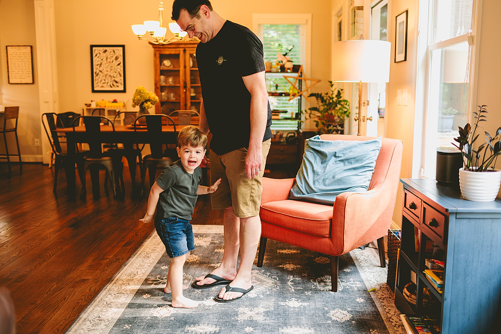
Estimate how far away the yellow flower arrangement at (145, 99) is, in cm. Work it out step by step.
Edge pixels: (136, 88), (158, 101)
True span ≈ 31.3 cm
Span in pixels = √((158 - 136)² + (101 - 88)²) = 26 px
Focal length ≈ 410 px
Distance = focal length · true span / span in pixels = 410 · 31.3 / 26 = 493.6 cm
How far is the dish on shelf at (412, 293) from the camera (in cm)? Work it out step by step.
Edge pixels: (402, 290), (437, 301)
True span ≈ 17.3 cm
Span in pixels = √((437 - 402)² + (301 - 290)²) = 37 px
Distance = focal length · true span / span in pixels = 410 · 17.3 / 37 = 191.7 cm
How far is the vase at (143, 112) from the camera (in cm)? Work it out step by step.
Edge pixels: (145, 107), (140, 123)
True span ≈ 20.2 cm
Span in pixels = √((145 - 140)² + (123 - 107)²) = 17 px
Distance = focal length · true span / span in pixels = 410 · 20.2 / 17 = 487.2 cm
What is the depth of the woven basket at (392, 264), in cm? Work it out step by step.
Edge pixels: (394, 229), (392, 291)
True span ≈ 35.1 cm
Span in pixels = √((394 - 392)² + (291 - 229)²) = 62 px
Distance = focal length · true span / span in pixels = 410 · 35.1 / 62 = 232.1 cm
